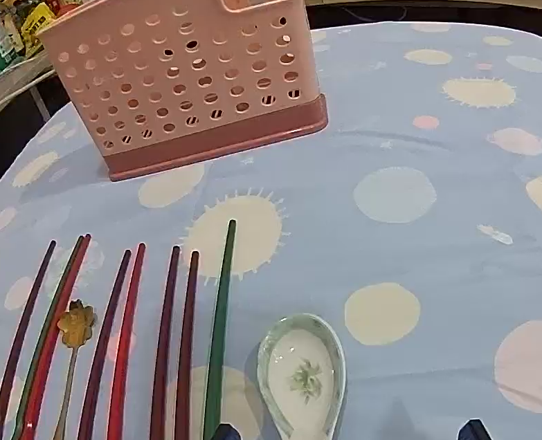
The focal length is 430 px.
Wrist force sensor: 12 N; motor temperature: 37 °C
Which lies at the greater depth: the spot at 215,122 or the ceramic spoon at 305,414? the spot at 215,122
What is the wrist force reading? 12 N
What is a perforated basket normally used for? Holding or storing small items.
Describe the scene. A table is covered with a light blue cloth patterned with cream and pink spots. Several slim sticks that look like chopsticks, in dark red, red and green, lie beside a gold-coloured utensil and a white spoon with a green design. A pink plastic basket with holes stands behind them.
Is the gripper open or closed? It looks open.
